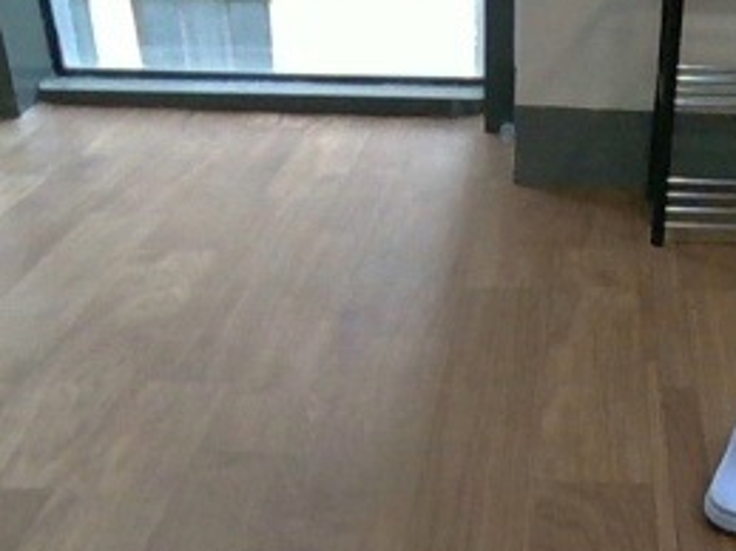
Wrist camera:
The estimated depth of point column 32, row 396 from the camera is 1.2 metres.
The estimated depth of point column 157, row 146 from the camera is 2.0 metres.
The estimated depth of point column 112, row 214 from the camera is 1.7 metres.
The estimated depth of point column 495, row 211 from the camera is 1.6 metres.
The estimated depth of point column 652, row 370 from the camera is 1.2 metres.
